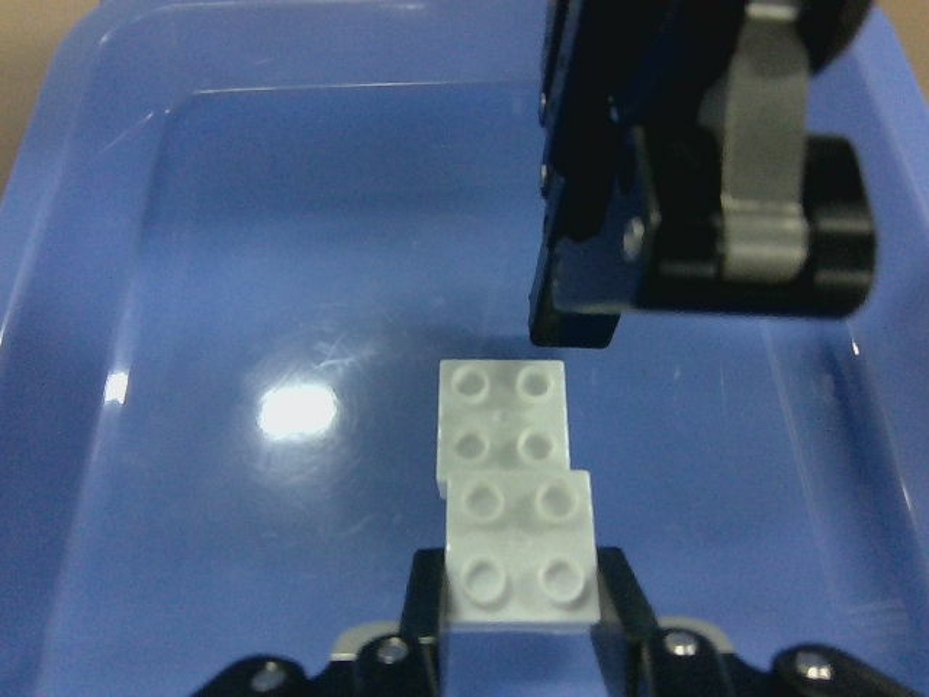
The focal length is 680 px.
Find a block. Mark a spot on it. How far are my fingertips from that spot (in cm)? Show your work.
Where the fingertips would meet: at (517, 591), depth ≈ 16.0 cm
Block: at (501, 407), depth ≈ 16.6 cm
Ahead = object depth - fingertip depth = 16.6 - 16.0 = 0.6 cm
Right of the fingertips ≈ -0.3 cm
Down from the fingertips ≈ -4.3 cm
Distance = √(ahead² + right² + down²) = √(0.6² + (-0.3)² + (-4.3)²) = 4.4 cm
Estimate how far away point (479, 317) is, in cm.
20.2
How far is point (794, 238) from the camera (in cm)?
7.3
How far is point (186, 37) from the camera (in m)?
0.23
